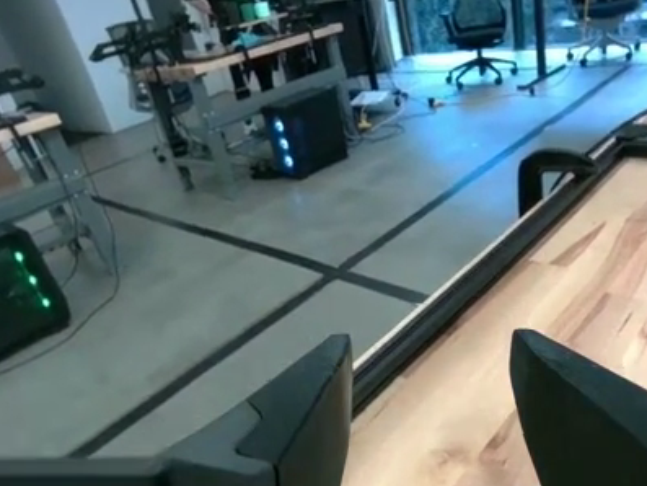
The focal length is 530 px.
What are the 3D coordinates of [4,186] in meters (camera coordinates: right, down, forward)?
(-2.009, -0.352, 3.574)

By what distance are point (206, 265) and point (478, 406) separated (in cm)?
245.5

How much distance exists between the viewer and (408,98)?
4.775m

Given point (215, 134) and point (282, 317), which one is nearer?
point (282, 317)

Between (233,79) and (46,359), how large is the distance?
2.061 metres

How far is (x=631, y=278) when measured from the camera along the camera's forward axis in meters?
0.457

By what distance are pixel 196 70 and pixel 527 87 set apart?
105.89 inches

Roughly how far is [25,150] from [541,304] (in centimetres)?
270.4

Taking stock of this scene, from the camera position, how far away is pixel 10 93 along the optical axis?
109.05 inches

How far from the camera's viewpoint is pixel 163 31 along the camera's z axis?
3335 millimetres

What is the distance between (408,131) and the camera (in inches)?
155.58

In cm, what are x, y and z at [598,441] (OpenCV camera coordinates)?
(3.7, 2.7, 6.6)

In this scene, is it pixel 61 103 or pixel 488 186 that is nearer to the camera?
pixel 488 186

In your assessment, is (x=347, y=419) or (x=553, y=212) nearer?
(x=347, y=419)

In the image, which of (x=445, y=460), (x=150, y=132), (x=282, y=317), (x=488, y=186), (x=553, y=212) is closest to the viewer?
(x=445, y=460)

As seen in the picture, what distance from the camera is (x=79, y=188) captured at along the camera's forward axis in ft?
9.020

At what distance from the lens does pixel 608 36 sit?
178.91 inches

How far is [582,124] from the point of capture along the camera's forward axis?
3241mm

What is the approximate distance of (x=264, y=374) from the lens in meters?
1.827

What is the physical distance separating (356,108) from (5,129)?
2498 mm

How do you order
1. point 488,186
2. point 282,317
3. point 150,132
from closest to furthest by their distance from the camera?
point 282,317 < point 488,186 < point 150,132

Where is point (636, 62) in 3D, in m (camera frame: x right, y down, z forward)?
(2.664, -1.539, 4.264)

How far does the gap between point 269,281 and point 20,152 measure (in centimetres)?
134.2
